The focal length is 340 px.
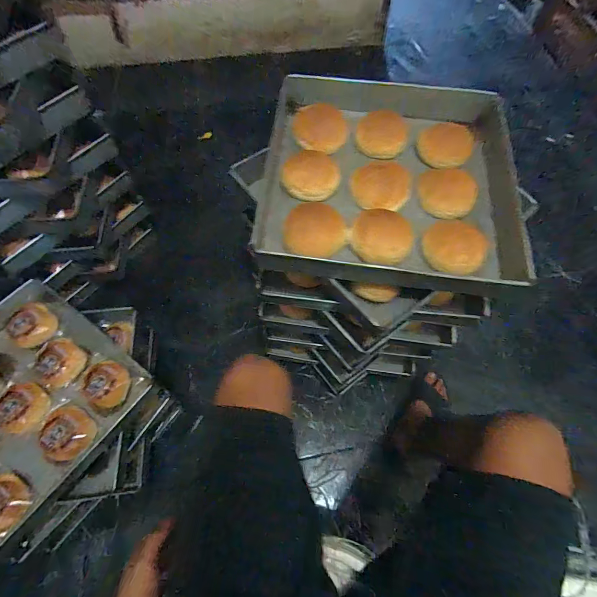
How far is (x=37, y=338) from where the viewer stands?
0.759 metres

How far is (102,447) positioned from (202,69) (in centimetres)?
117.7

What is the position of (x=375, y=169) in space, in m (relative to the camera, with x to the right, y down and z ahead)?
(0.129, -0.216, 0.564)

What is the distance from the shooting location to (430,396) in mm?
873

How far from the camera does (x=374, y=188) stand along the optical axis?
1.872 ft

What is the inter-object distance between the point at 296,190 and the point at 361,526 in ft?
2.660

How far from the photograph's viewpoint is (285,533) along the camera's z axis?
0.870m

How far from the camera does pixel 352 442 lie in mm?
926

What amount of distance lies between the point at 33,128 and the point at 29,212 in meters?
0.203

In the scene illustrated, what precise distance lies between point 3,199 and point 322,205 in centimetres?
75.9

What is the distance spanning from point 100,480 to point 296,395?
502 mm

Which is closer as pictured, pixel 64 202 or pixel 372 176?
pixel 372 176

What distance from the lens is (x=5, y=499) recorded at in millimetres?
625

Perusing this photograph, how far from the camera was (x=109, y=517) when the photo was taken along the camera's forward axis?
2.677 ft

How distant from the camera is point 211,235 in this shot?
1.040m

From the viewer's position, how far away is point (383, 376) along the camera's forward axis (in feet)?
3.139

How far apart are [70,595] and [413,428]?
0.879 meters

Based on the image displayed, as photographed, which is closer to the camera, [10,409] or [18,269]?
[10,409]

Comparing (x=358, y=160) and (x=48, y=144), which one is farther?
(x=48, y=144)

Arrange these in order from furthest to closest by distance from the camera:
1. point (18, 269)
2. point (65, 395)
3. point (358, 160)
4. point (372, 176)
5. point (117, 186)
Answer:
point (117, 186) > point (18, 269) > point (65, 395) > point (358, 160) > point (372, 176)

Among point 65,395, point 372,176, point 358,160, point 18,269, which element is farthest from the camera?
point 18,269

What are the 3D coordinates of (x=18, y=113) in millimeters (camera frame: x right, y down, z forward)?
(-583, -385, 699)

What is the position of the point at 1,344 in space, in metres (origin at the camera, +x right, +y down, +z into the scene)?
(-0.675, 0.104, 0.763)
